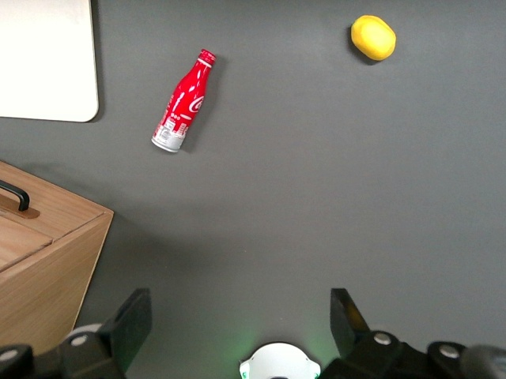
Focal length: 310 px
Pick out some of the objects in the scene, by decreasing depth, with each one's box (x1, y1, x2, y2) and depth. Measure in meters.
- white device: [0, 0, 99, 122], 0.561 m
- red bottle: [152, 50, 216, 152], 0.527 m
- yellow lemon: [351, 15, 396, 61], 0.487 m
- wooden box: [0, 162, 113, 354], 0.456 m

